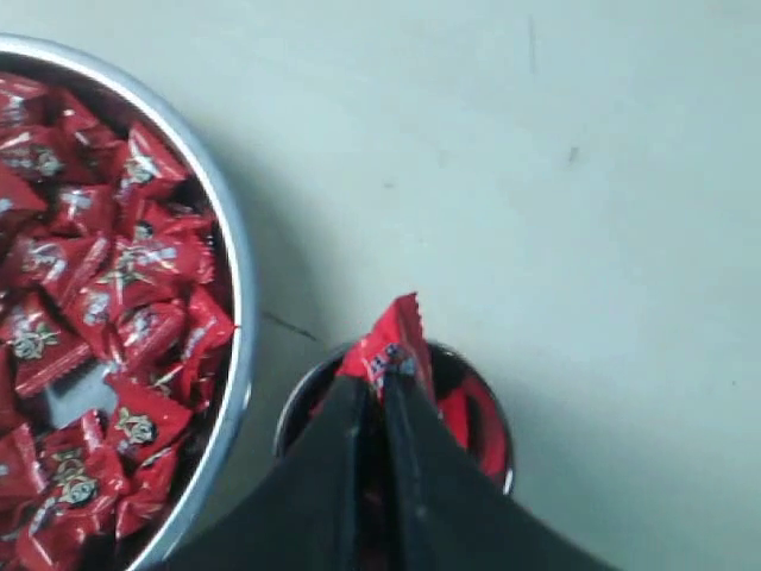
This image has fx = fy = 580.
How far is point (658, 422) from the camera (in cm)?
23.9
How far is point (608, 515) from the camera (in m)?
0.232
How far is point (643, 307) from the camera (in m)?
0.248
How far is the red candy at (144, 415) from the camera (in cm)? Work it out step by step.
Actual size ≈ 2.7 cm
Edge pixels: (125, 455), (156, 392)
Size in the image = √((156 − 125)² + (455 − 392)²) = 70 px
Distance from the camera = focal length × actual size ÷ size in the image = 580 × 2.7 ÷ 70 = 22.4 cm
